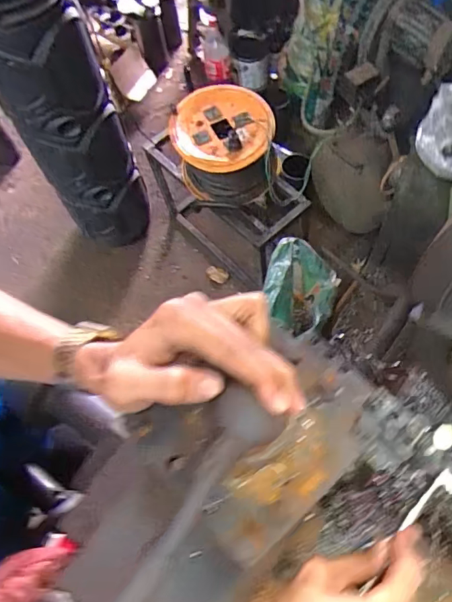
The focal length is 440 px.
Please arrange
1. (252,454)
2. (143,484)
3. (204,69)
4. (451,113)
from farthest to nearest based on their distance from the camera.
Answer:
(204,69) > (451,113) > (143,484) > (252,454)

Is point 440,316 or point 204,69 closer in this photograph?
point 440,316

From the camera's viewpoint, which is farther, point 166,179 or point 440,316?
point 166,179

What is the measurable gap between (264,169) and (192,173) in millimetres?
200

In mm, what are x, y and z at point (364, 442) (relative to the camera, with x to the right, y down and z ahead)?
(102, 105, 297)

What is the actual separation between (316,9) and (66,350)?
1.589 meters

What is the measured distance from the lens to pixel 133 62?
1858 millimetres

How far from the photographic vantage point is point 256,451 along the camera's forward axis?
0.887ft

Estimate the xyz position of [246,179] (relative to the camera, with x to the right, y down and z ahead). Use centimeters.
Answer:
(7.0, -30.8, 125.5)

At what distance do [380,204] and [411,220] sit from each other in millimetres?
112

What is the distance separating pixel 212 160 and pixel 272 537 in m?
1.108

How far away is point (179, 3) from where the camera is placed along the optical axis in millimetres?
2002

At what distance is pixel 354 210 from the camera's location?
146.7cm

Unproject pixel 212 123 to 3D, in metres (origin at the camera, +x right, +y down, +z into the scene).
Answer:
(-0.019, -0.452, 1.290)

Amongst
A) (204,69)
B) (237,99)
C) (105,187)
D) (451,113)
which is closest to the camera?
(451,113)

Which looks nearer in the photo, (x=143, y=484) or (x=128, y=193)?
(x=143, y=484)

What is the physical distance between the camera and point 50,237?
5.927ft

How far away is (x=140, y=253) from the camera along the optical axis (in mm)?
1715

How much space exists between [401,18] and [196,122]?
561mm

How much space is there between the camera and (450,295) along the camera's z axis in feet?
1.290

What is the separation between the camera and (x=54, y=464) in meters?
0.682

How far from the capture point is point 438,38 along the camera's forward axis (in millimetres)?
1074

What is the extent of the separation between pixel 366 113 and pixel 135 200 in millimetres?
808
